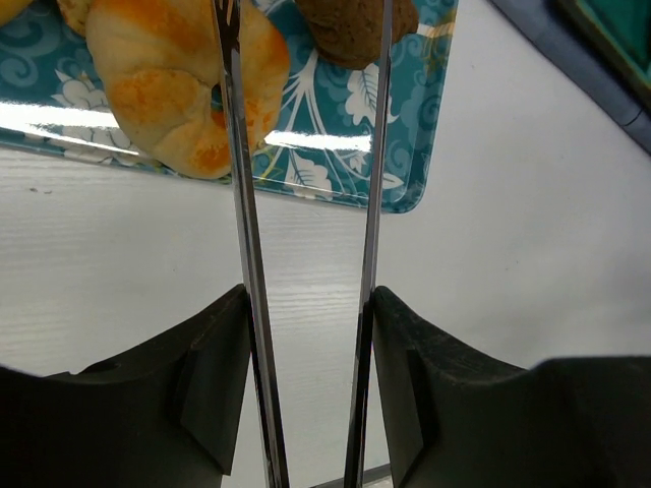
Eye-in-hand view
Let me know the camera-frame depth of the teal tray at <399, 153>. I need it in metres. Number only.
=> 0.312
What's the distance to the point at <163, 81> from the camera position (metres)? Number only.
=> 0.192
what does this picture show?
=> A gripper with two long metal prongs reaches over a patterned teal tray holding a golden-brown bread ring and a brown lumpy item.
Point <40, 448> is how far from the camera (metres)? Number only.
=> 0.043
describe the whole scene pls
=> A black gripper with two thin metal fingers points up from the bottom of the view over a white surface. Ahead of it is a glossy teal tray with a floral pattern, holding a bread ring, a brown lumpy item and part of something yellow. A dark-edged object with a green inside is partly visible at the top right.
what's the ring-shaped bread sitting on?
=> It's on a teal tray with a white leaf pattern.
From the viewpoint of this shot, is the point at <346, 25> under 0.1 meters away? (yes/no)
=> no
